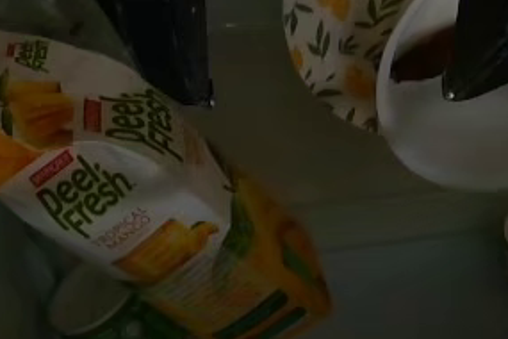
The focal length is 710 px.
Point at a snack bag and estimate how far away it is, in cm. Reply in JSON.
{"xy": [88, 154], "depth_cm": 21.7}
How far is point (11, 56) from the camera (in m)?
0.22
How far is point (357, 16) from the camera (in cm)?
26.0
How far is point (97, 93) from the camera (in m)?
0.23
